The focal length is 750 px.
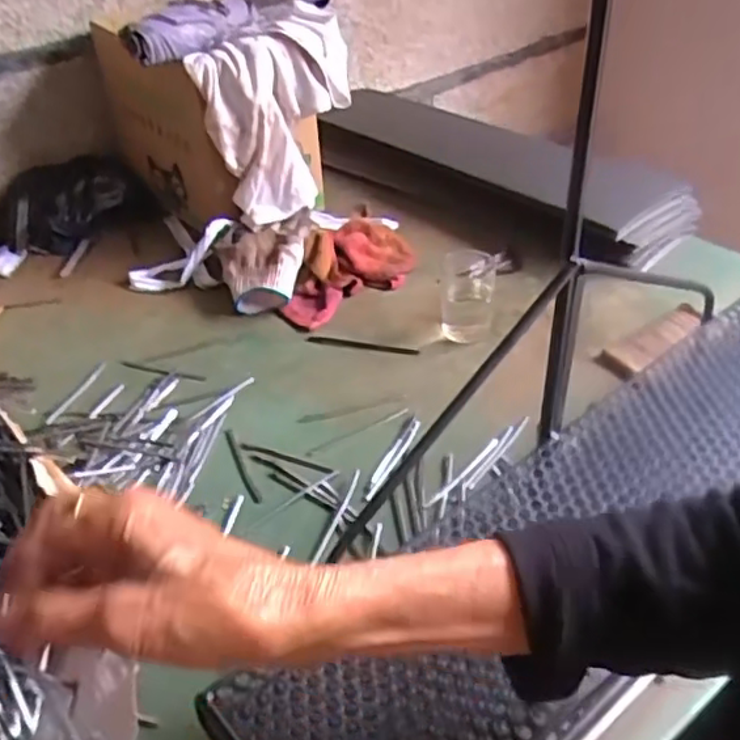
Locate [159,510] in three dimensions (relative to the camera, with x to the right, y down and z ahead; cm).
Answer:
(-8.8, 5.9, 31.4)

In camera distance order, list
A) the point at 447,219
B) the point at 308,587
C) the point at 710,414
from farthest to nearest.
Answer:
the point at 447,219
the point at 710,414
the point at 308,587

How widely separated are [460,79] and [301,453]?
1.284 metres

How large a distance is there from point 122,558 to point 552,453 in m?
0.338

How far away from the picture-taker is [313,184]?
1016 millimetres

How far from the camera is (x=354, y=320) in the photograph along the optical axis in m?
0.879

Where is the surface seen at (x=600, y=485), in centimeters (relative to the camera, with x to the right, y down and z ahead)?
(16.0, 8.0, 52.8)

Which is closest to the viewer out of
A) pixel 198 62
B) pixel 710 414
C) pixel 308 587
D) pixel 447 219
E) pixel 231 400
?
pixel 308 587

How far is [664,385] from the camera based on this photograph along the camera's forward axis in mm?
599

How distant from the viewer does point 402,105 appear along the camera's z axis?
1166 mm

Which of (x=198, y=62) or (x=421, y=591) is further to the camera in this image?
(x=198, y=62)

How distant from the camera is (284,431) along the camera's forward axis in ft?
2.388

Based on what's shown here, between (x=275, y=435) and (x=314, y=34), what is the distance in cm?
51.3

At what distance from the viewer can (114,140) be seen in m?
1.131

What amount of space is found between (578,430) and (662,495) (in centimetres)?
7.7

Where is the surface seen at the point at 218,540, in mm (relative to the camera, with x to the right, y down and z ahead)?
(-63, 71, 314)

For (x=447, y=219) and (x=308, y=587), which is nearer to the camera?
(x=308, y=587)

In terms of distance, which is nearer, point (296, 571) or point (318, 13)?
point (296, 571)

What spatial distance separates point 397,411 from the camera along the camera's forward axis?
28.85 inches

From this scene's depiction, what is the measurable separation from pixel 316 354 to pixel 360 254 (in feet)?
0.556

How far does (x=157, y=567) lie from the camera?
29.7 centimetres

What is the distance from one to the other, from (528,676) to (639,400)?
30.6 centimetres

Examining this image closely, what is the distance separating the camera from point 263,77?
879 mm
